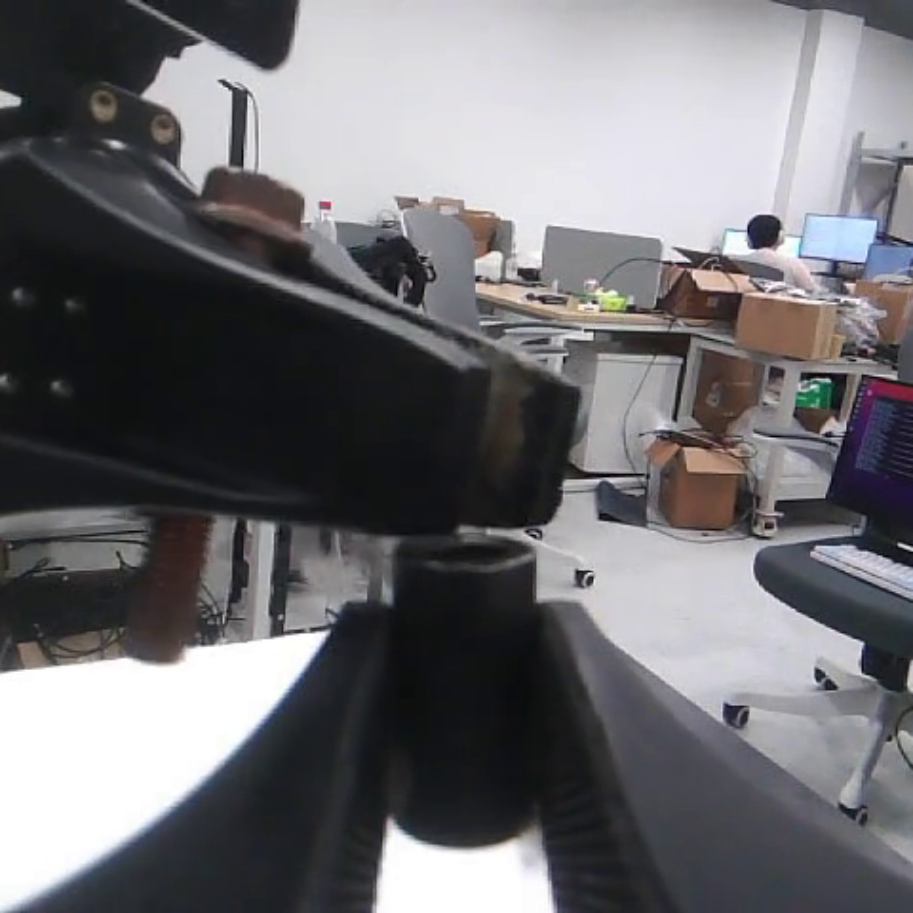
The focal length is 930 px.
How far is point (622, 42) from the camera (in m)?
4.88
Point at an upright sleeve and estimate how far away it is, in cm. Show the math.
Pixel: (461, 695)
Opposite edges: (463, 537), (469, 849)
Span in the image = sqrt((469 - 463)**2 + (849 - 537)**2) = 312 px
Actual span ~ 3.5 cm
Distance from the camera = focal length * actual span / span in the image = 930 * 3.5 / 312 = 10.4 cm
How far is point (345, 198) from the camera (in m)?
4.58
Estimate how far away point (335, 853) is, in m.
0.07
